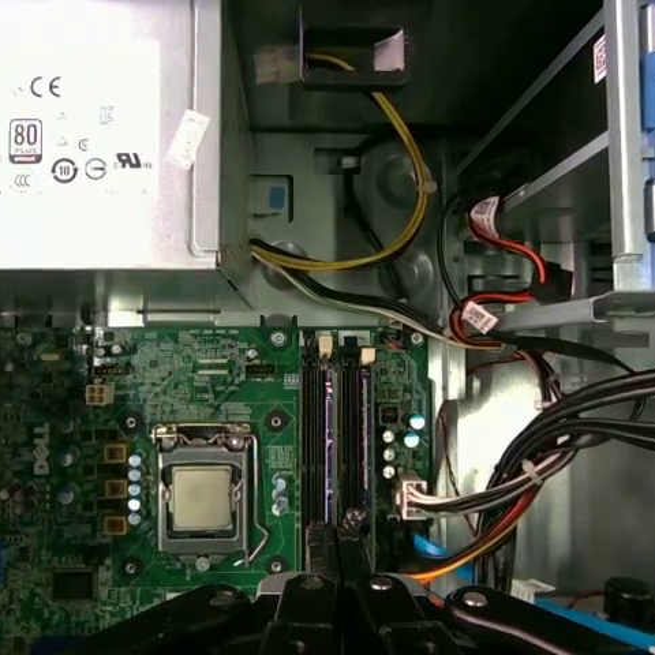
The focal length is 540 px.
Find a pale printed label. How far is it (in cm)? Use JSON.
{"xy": [19, 123], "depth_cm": 14.2}
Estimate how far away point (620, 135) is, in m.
0.140
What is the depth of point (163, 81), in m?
0.144
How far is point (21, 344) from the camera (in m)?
0.279
